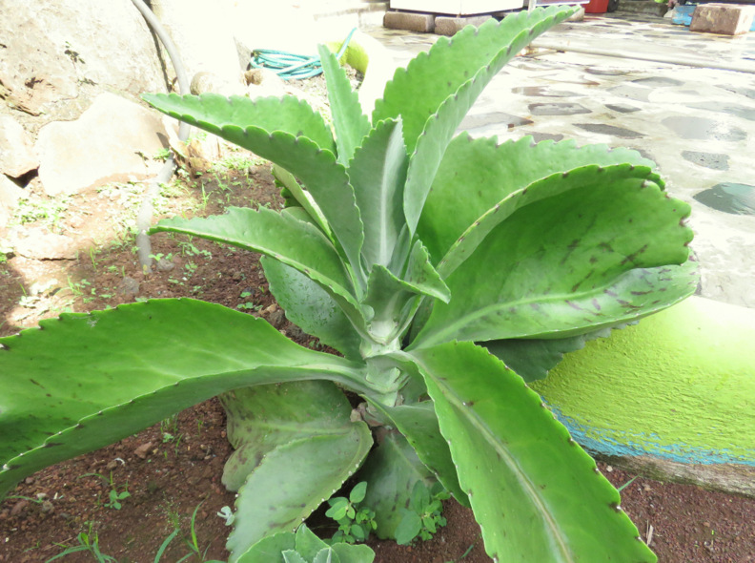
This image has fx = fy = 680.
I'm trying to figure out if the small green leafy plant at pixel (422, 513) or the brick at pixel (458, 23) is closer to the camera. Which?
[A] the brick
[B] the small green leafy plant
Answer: B
